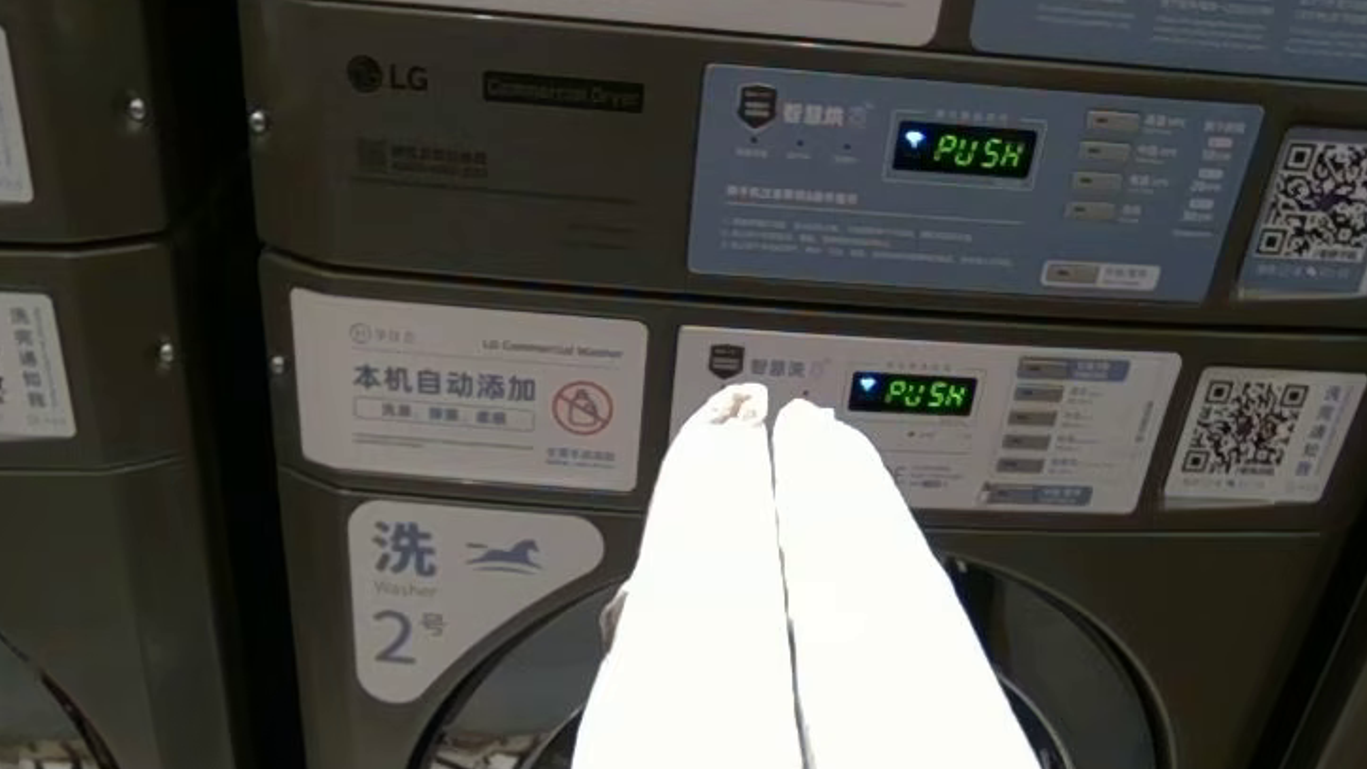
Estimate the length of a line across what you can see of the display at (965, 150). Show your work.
True size ≈ 6.9 cm
Opposite edges: (894, 145), (1034, 155)
Size in pixels = √((1034 − 894)² + (155 − 145)²) = 140 px
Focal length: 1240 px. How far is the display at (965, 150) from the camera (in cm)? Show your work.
Distance = focal length × true size ÷ size in pixels = 1240 × 6.9 ÷ 140 = 61.1 cm
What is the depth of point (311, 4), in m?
0.559
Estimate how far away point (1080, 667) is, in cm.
78.2
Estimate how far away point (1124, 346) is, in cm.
65.6
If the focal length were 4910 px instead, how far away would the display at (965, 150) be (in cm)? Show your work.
Distance = focal length × true size ÷ size in pixels = 4910 × 6.9 ÷ 140 = 242.0 cm
